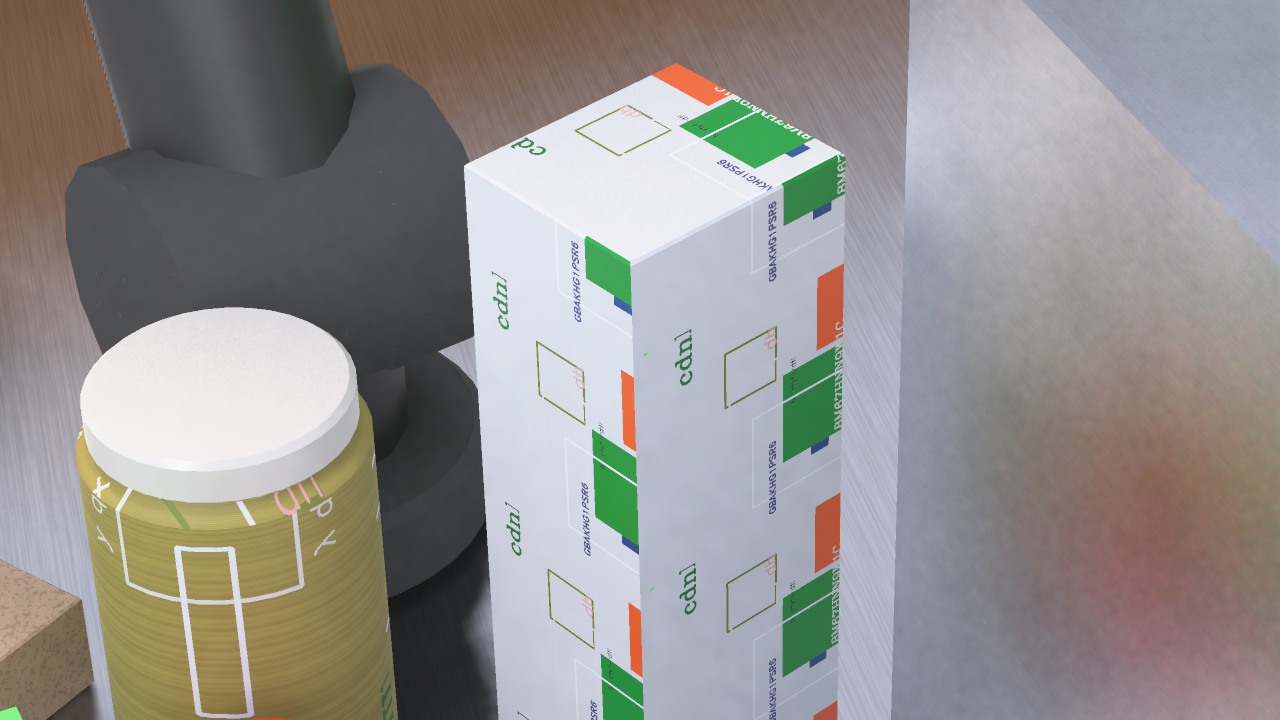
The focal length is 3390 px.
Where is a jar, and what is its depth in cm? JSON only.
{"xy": [235, 523], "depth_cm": 95.0}
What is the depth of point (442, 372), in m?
1.148
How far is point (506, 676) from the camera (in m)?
0.997
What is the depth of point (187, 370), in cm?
97.7
